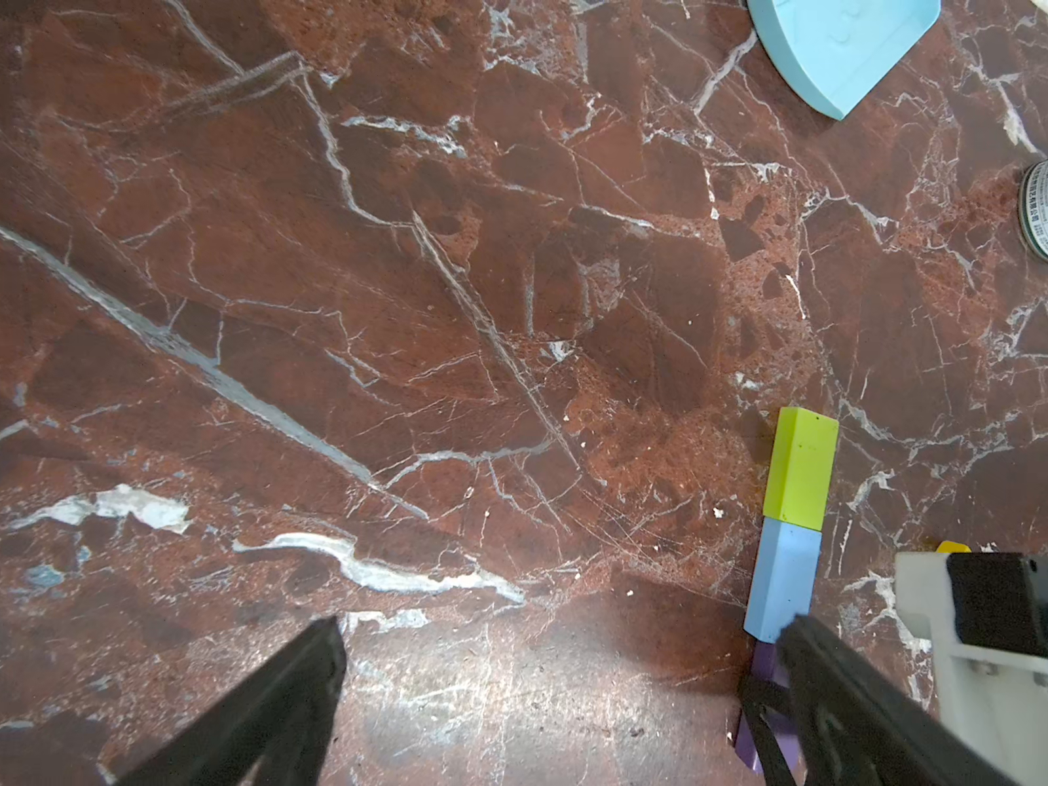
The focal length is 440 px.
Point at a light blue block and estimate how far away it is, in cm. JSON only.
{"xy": [782, 587], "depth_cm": 23.8}
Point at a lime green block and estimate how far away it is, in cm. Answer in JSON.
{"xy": [799, 479], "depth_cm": 24.4}
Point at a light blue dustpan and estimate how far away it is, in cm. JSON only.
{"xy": [834, 44], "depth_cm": 28.1}
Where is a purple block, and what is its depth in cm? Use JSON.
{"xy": [764, 667], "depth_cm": 23.7}
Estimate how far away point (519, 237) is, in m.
0.221
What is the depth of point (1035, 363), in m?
0.327
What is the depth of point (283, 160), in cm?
19.3
